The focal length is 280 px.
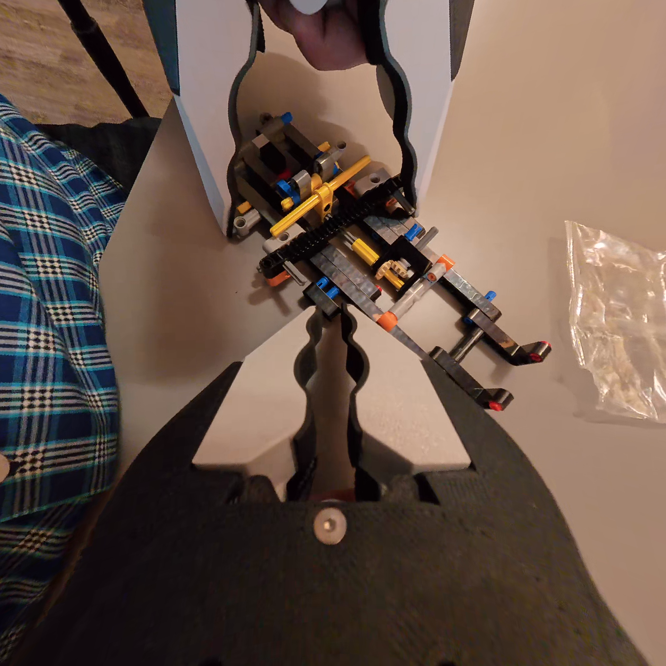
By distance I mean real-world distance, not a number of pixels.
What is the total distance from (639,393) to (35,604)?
0.31 m

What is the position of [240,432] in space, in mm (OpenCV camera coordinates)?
(-23, 25, 70)

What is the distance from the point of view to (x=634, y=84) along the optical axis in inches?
8.46

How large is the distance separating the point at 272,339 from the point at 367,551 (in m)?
0.07

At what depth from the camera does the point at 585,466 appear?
5.90 inches

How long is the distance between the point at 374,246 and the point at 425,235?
3.0 centimetres

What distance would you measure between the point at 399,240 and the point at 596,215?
14.3 cm

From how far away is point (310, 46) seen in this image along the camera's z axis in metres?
0.14

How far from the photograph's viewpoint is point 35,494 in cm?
9.1

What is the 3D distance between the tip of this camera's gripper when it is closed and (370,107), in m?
0.15

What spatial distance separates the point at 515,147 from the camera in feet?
0.64

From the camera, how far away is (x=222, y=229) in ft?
0.52

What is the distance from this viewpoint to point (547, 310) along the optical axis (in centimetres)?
16.9

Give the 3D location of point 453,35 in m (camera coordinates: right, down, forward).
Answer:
(0.047, -0.117, 0.110)

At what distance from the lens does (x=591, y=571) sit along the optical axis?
13.9 cm

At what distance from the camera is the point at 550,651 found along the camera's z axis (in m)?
0.04

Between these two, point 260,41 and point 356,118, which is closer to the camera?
point 260,41

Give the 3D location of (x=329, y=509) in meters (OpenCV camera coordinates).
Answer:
(-0.001, 0.033, 0.052)

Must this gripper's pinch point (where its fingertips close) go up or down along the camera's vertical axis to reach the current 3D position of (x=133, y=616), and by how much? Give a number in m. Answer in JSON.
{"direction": "down", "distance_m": 0.055}

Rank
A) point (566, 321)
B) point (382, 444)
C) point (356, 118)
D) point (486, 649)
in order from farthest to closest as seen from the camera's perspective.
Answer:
point (356, 118), point (566, 321), point (382, 444), point (486, 649)

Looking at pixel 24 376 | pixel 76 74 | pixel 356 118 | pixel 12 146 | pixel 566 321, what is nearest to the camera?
pixel 24 376

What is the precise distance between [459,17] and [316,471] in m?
0.20

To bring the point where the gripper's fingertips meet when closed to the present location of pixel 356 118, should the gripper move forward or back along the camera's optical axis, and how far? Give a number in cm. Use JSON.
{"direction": "forward", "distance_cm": 4.0}

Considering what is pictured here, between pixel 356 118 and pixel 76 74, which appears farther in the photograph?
pixel 76 74

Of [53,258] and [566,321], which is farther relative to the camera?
[566,321]

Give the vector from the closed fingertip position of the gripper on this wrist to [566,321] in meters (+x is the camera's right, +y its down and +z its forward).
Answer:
(0.140, 0.008, 0.016)

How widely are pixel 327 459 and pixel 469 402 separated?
0.09 m
